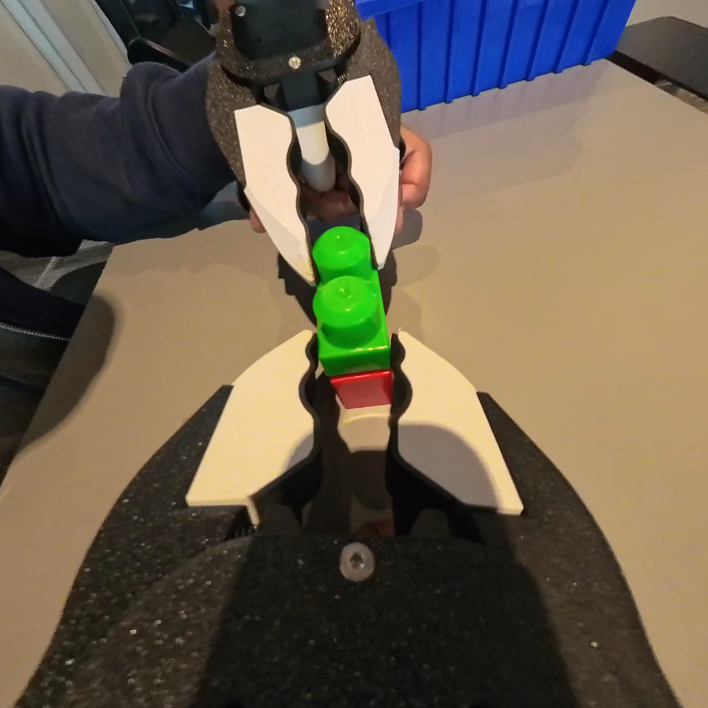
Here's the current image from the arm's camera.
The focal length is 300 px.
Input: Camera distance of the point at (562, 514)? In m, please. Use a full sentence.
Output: The point at (562, 514) lies at roughly 0.062 m from the camera.
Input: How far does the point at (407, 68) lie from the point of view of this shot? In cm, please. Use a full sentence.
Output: Along the camera's viewing axis, the point at (407, 68) is 32.6 cm out.
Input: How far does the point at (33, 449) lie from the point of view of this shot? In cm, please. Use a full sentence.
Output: In camera coordinates, the point at (33, 449) has a depth of 20.4 cm.
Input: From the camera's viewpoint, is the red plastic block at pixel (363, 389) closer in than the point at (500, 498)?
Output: No
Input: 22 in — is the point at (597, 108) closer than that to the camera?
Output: Yes
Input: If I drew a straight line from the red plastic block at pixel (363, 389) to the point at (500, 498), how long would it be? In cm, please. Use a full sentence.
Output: The estimated distance from the point at (500, 498) to the red plastic block at pixel (363, 389) is 9.4 cm.
